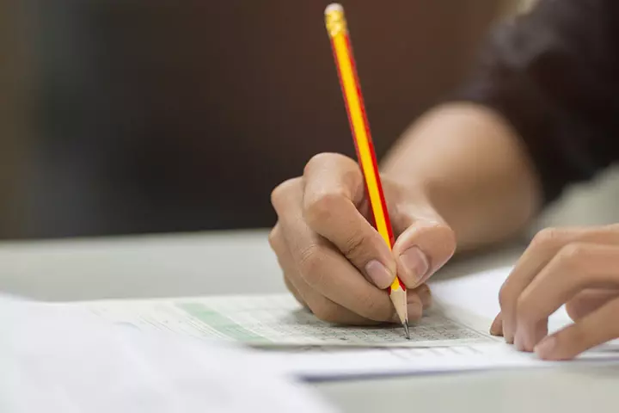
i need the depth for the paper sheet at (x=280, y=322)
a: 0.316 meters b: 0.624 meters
b

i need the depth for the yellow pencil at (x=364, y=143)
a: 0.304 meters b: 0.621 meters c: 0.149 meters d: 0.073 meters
b

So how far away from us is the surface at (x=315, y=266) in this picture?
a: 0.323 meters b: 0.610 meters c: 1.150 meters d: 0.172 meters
b

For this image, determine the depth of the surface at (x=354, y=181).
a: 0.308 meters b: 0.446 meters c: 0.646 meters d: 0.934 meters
c

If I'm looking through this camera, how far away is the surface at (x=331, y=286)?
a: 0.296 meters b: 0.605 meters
b

